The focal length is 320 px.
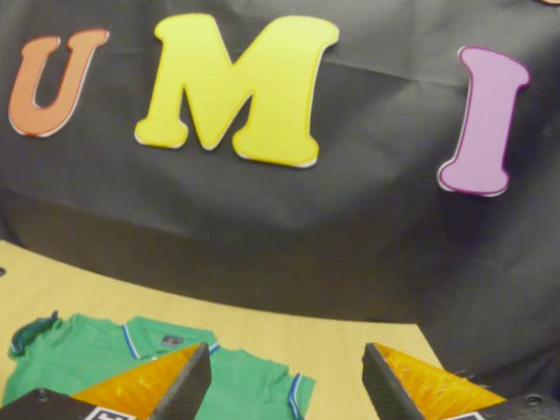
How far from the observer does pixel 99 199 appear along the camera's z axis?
0.576 metres

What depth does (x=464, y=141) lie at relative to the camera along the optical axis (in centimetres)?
48.0

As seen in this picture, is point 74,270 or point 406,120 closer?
point 406,120

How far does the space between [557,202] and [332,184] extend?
498 mm

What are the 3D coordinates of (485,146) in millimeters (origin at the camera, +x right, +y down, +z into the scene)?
(373, -132, 476)

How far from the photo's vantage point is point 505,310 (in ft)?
1.744

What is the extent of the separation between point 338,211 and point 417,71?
32.2 centimetres

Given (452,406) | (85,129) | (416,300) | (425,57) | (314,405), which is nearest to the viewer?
(452,406)

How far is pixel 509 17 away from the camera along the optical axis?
40.5cm

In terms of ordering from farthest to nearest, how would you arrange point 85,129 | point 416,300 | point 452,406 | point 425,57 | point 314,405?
point 416,300, point 85,129, point 425,57, point 314,405, point 452,406

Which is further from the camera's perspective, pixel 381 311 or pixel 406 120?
pixel 381 311

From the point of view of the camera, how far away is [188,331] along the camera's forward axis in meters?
0.520

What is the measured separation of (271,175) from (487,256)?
0.471 meters

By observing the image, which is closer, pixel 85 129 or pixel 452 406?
pixel 452 406

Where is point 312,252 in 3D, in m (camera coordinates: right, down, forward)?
(0.059, 0.091, 0.579)

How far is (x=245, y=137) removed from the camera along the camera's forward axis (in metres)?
0.527

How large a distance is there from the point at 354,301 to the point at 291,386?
0.872 ft

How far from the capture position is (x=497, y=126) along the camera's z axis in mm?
463

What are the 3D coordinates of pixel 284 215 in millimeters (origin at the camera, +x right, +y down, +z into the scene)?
(8, 11, 554)

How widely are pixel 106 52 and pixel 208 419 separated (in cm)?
75.8

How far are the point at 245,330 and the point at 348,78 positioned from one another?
1.826 feet

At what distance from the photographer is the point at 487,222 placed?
0.522 m

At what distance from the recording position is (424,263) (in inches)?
22.67
